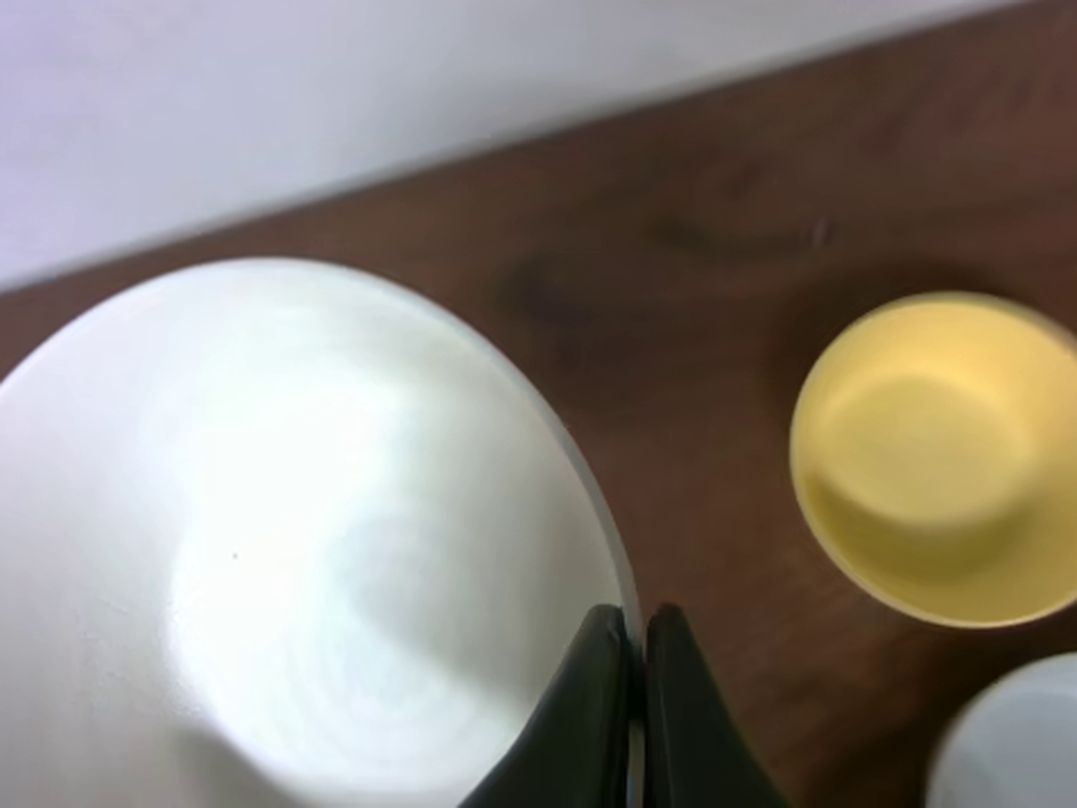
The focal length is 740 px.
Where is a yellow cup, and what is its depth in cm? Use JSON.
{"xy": [969, 456], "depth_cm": 30.6}
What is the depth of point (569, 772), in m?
0.060
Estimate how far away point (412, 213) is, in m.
0.363
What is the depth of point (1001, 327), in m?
0.282
